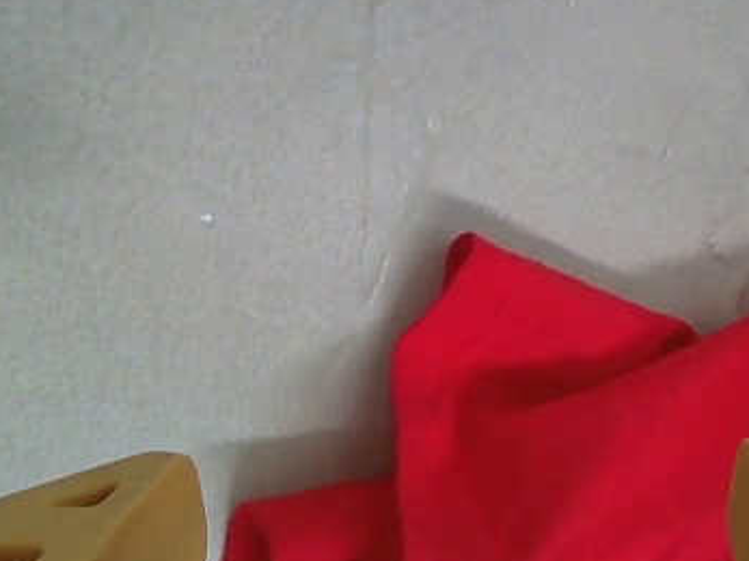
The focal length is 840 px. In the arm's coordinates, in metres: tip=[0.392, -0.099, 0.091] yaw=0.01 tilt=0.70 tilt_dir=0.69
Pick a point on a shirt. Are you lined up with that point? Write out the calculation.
Shirt: pixel (676, 482)
Going straight down, the gripper lands at: (238, 345)
Gap right in the picture: about 0.100 m
Gap up in the picture: about -0.042 m
Picture right, in the arm's axes = (cos(yaw), sin(yaw)) = (cos(0.01), sin(0.01)) = (1.000, 0.010)
Picture up, in the arm's axes = (-sin(yaw), cos(yaw)) = (-0.010, 1.000)
Move = gap right * picture right + gap up * picture up = 0.100 * (1.000, 0.010) + (-0.042) * (-0.010, 1.000) = (0.100, -0.041) m
Goal = tip + move = (0.392, -0.099) + (0.100, -0.041) = (0.492, -0.140) m
Length of the move = sqrt(0.100^2 + (-0.041)^2) = 0.108 m
Lined up (within 0.02 m)? 0.108 >= 0.02, so no
